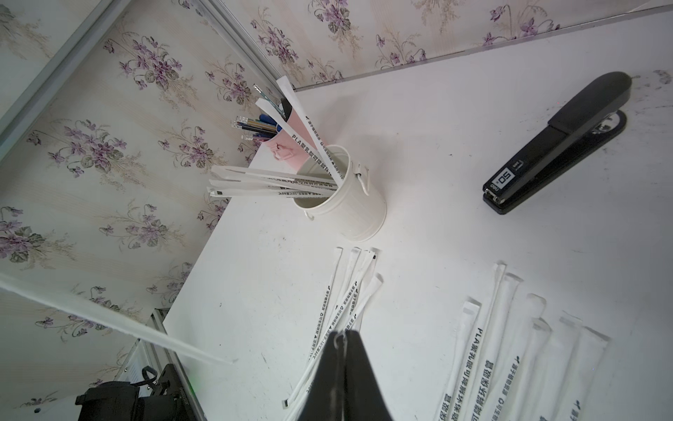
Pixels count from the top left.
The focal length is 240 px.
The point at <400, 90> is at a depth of 47.1 centimetres.
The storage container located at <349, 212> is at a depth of 30.9 centimetres.
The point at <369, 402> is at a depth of 6.2 centimetres.
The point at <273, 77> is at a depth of 76.1 centimetres.
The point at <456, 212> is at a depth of 30.8 centimetres.
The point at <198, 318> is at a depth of 52.5 centimetres.
